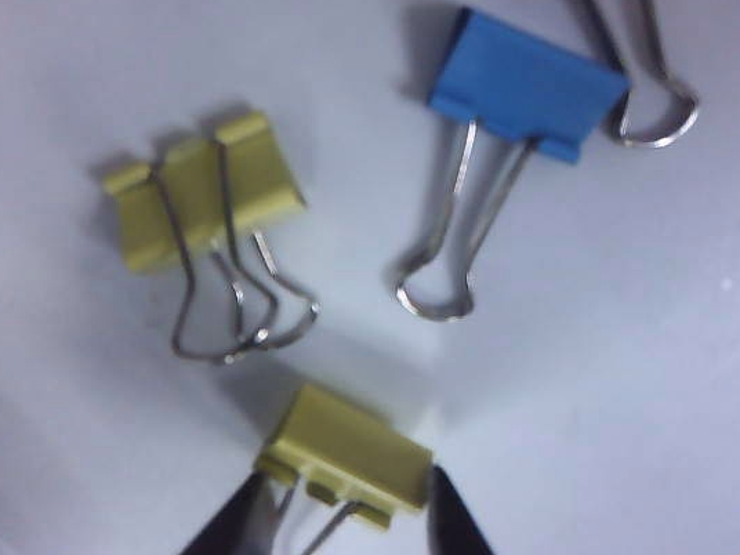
Width of the blue clip at (528, 90) please.
Answer:
15 mm
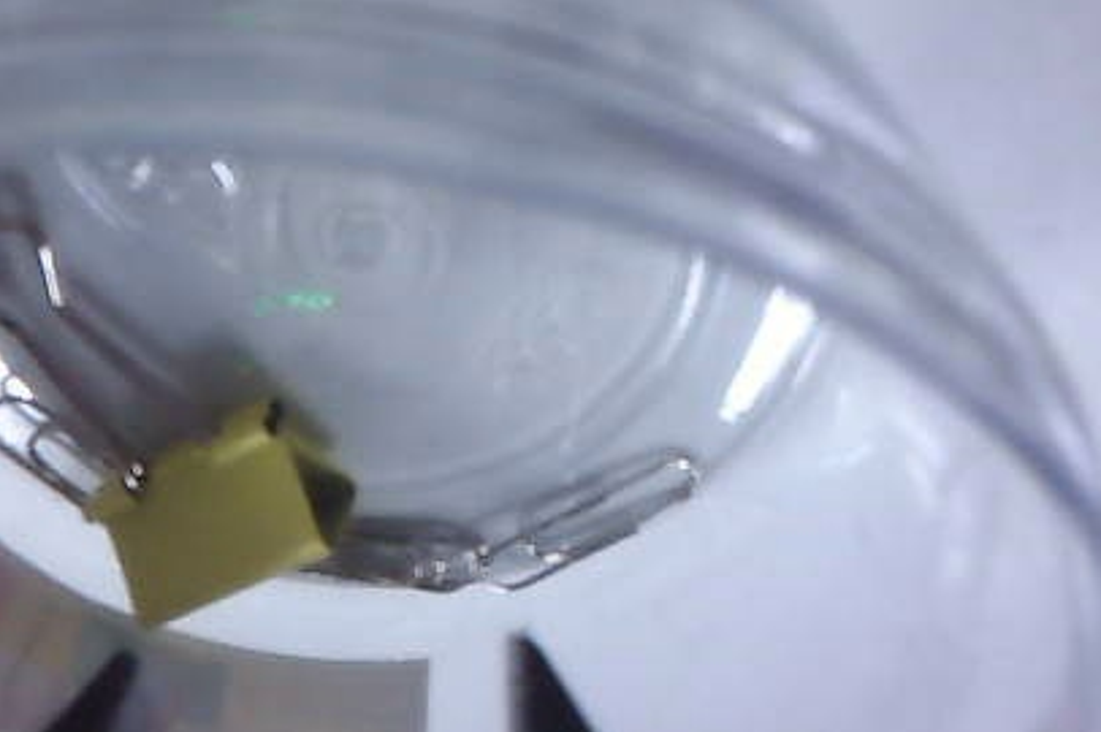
Width of the yellow clip please.
Answer:
17 mm
